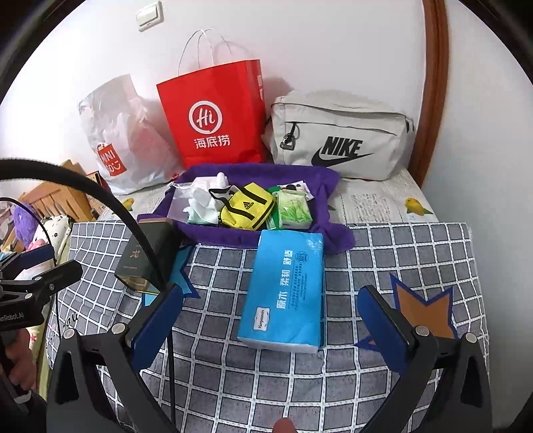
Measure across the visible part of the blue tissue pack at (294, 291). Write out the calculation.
Real size ≈ 8.5 cm
Edges: (249, 287), (322, 294)
Size in the image = √((322 − 249)² + (294 − 287)²) = 73 px
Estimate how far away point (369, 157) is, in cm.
40.8
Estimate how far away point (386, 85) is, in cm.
41.2
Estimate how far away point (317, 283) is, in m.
0.23
